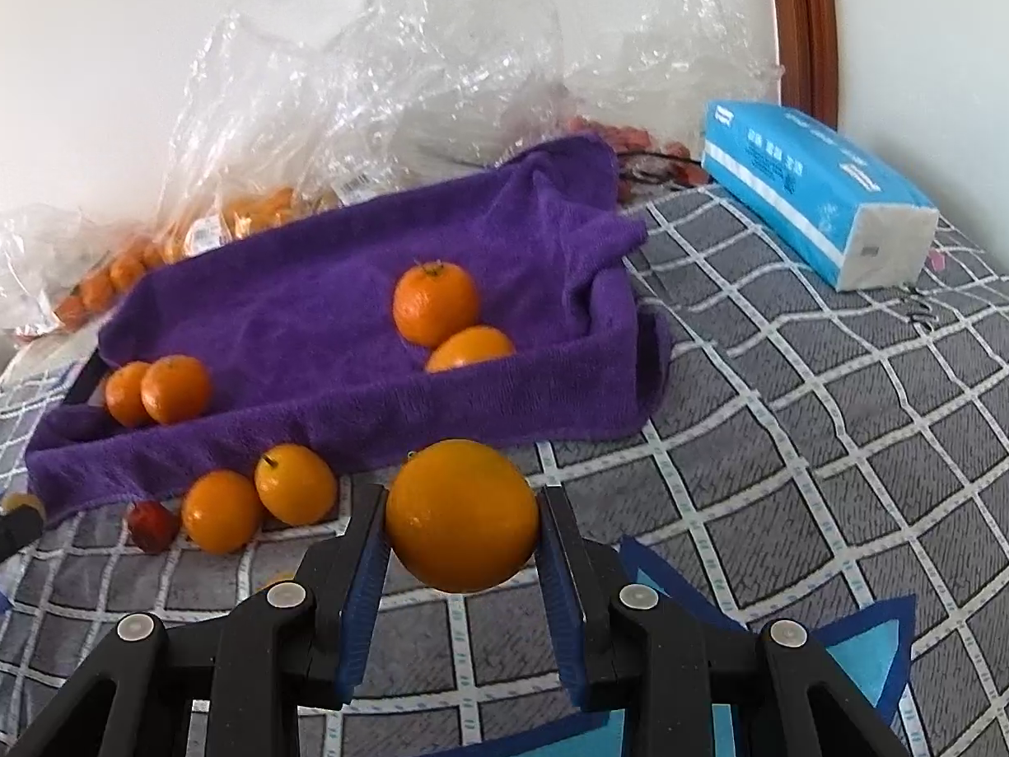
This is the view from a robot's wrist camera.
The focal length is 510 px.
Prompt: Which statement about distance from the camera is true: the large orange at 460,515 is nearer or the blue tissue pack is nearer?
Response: the large orange is nearer

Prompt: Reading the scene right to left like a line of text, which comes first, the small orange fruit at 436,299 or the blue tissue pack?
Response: the blue tissue pack

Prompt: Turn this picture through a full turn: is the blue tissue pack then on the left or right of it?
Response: right

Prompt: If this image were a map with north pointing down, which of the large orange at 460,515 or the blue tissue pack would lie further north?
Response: the large orange

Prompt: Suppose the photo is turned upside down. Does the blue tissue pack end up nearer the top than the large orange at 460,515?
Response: no

